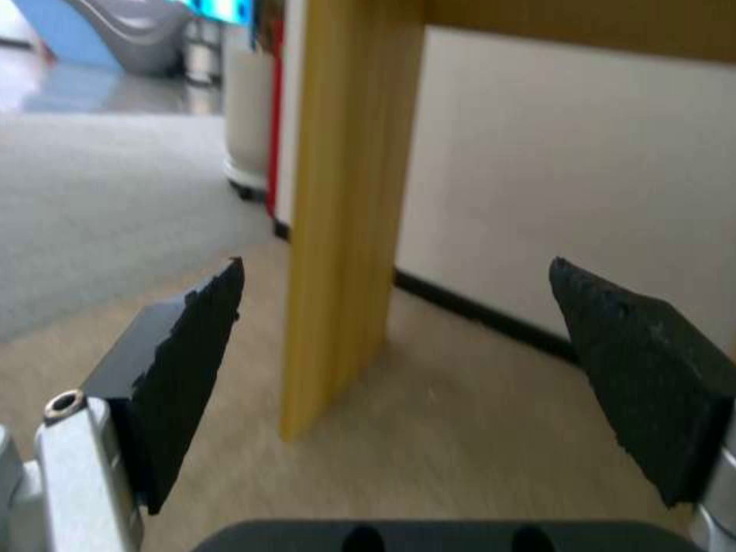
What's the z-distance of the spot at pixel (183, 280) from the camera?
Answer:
100.8 cm
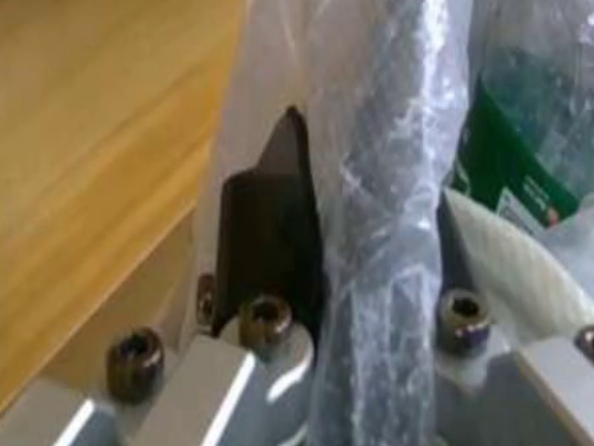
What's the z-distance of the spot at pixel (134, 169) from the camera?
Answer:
40.1 cm
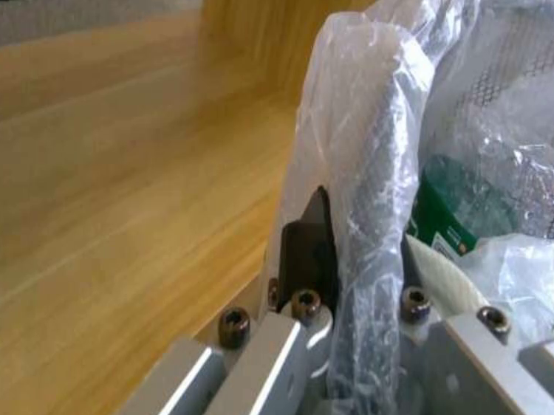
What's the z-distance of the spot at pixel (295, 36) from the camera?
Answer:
56.6 cm
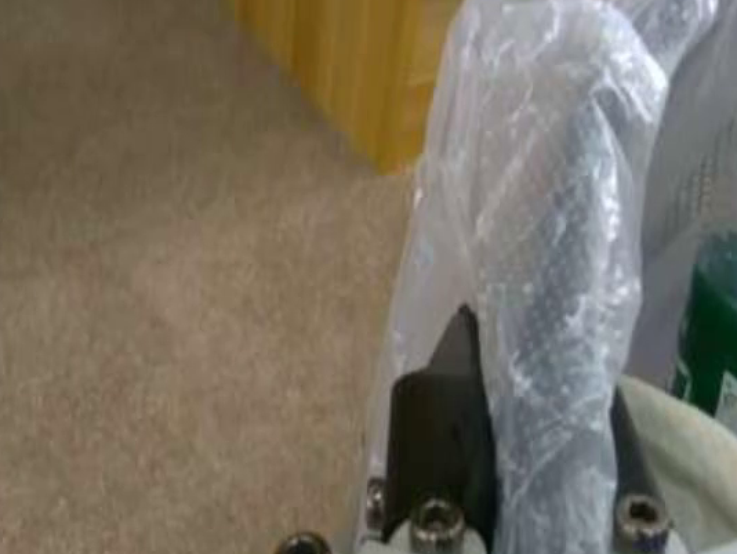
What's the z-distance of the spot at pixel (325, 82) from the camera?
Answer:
89.1 cm
